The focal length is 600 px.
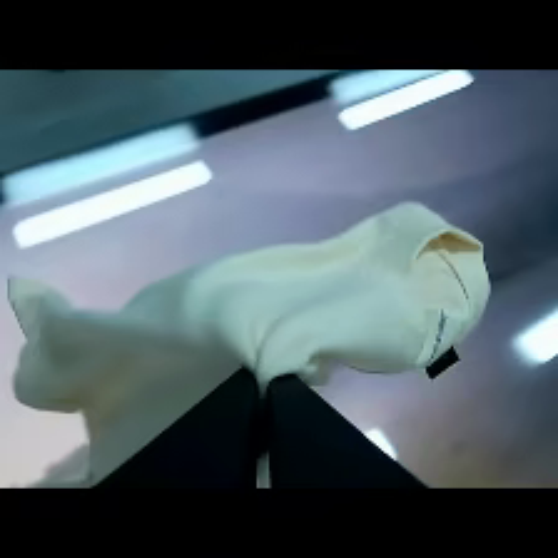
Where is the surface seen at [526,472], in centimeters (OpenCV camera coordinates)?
(28.2, 19.4, 63.3)

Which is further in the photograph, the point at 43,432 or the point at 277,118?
the point at 277,118

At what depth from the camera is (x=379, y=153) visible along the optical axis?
908mm

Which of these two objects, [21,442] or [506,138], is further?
[506,138]

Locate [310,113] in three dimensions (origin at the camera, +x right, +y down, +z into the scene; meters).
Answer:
(0.079, -0.275, 0.939)

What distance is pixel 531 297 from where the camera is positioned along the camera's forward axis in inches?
30.81

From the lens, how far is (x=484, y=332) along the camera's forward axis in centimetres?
73.5

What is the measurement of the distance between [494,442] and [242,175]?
46.8 centimetres

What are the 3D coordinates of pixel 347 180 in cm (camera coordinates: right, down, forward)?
(12.6, -15.6, 86.3)

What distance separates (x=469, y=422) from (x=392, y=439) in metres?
0.10

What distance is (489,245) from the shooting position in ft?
2.72

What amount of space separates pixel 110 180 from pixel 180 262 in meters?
0.17

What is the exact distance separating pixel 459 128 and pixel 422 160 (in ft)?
0.40

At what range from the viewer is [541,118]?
103.3 cm

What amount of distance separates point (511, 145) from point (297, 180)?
0.39m

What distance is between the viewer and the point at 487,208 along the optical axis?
875mm

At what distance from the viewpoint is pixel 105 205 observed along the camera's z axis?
30.32 inches

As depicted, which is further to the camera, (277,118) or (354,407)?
(277,118)

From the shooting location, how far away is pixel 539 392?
70.2 cm

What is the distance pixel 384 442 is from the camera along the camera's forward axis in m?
0.63

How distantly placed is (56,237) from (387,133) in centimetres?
52.6
